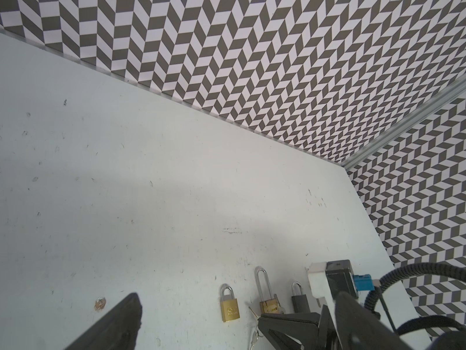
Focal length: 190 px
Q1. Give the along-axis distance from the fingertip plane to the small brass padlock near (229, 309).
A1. About 0.117 m.

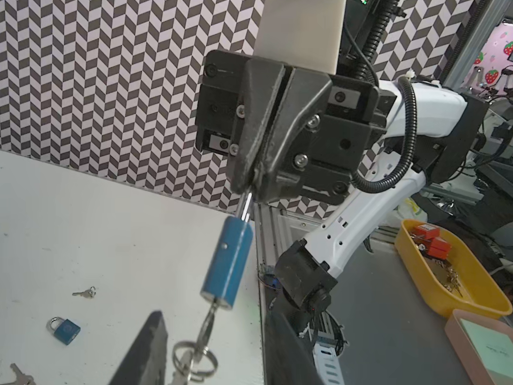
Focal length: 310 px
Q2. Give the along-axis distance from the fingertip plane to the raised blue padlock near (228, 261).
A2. About 0.010 m.

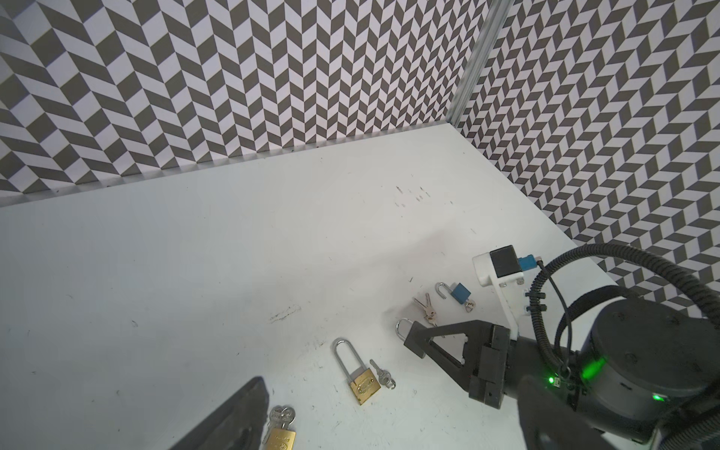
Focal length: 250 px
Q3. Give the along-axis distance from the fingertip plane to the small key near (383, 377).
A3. About 0.154 m.

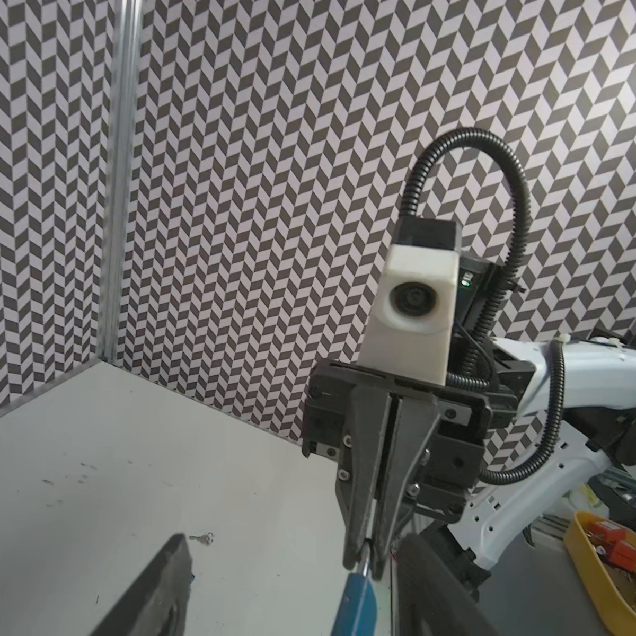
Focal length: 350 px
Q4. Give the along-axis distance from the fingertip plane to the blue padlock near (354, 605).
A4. About 0.012 m.

